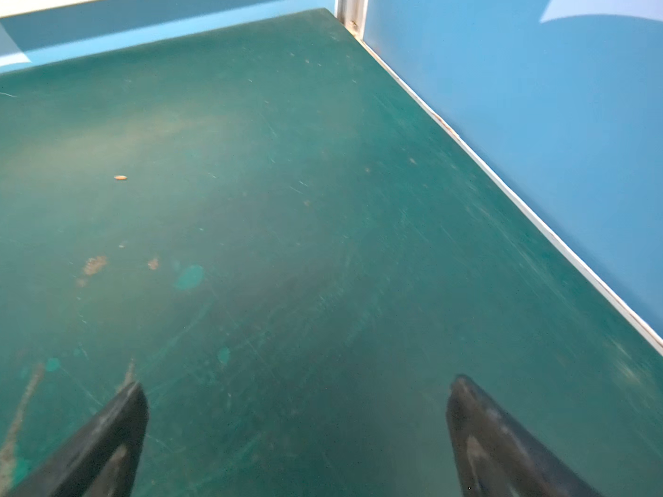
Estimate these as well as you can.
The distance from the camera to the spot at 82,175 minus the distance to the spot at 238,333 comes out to 0.045 metres.
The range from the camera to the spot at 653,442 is 0.180 metres.
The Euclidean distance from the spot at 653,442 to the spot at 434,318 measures 0.103 metres.
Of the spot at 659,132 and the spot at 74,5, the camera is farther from the spot at 74,5.
